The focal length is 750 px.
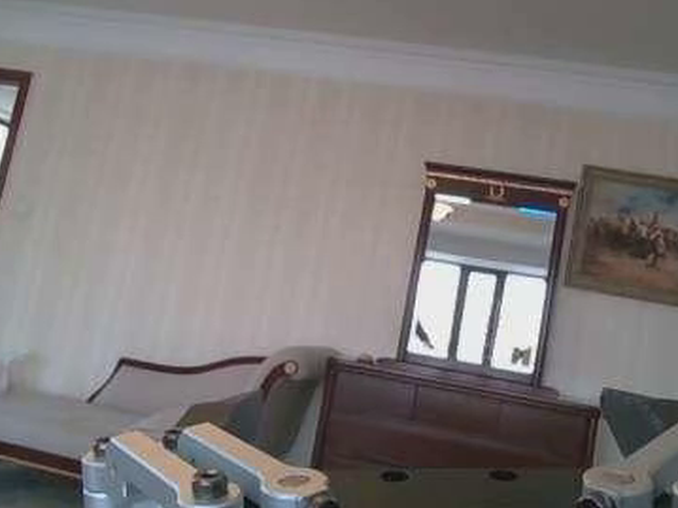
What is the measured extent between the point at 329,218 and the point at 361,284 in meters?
0.375

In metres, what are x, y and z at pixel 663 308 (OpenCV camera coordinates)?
(1.525, 0.257, 3.406)

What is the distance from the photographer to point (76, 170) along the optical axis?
4.055 meters

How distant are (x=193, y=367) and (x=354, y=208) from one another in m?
1.122

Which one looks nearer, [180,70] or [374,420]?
[374,420]

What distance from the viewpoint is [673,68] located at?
3407mm

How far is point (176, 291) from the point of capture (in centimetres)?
389.3

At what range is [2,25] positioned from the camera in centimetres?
419.9

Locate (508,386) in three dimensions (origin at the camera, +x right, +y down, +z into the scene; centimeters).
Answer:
(74.9, 58.1, 326.0)

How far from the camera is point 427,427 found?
3.157m

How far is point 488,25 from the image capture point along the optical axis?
10.946 feet

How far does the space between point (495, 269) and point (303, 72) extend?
56.18 inches

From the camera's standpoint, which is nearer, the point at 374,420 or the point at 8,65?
the point at 374,420

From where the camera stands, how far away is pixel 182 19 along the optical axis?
396.9cm

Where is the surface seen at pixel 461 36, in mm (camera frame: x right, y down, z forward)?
(588, -1045, 3515)

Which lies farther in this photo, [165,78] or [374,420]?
[165,78]

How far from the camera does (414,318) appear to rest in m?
3.620

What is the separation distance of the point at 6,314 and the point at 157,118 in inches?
50.94

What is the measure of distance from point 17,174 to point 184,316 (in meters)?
1.215

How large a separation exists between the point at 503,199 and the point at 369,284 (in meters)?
0.782

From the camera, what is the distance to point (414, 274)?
3.626 metres
